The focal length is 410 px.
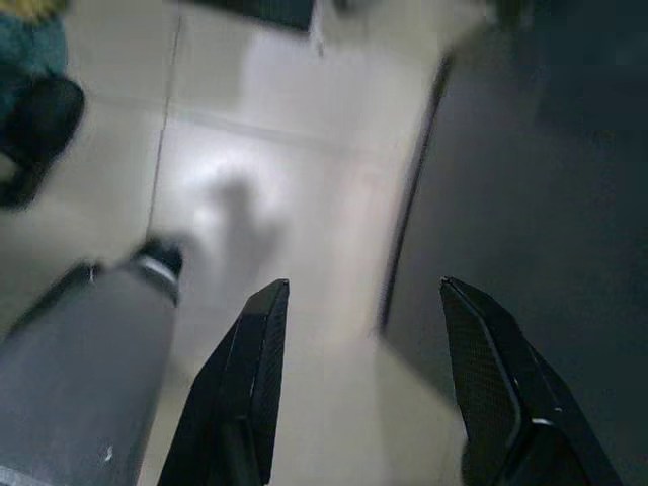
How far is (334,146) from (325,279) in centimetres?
20.9

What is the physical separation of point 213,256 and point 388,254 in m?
0.277

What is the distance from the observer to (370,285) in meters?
0.672

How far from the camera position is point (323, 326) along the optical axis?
2.159 feet

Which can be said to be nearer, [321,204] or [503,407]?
[503,407]

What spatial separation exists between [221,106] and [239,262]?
0.753 ft

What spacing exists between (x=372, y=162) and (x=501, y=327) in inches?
23.06

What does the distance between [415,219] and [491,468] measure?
600mm

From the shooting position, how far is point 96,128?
0.561 m

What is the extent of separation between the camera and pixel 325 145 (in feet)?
2.075

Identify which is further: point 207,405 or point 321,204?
point 321,204

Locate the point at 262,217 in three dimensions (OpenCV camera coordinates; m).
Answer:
(-0.093, -0.031, 0.626)

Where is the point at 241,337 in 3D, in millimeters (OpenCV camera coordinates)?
(-17, 20, 84)

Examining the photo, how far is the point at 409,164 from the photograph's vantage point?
26.19 inches

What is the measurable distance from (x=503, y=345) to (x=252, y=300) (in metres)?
0.056

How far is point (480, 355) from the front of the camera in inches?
3.35

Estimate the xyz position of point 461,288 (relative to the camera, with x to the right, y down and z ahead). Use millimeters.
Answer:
(33, 12, 100)

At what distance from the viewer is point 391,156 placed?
658 mm

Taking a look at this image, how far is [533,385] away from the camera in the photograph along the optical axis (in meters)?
0.072

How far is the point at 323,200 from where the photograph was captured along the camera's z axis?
2.106ft

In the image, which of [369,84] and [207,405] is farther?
[369,84]
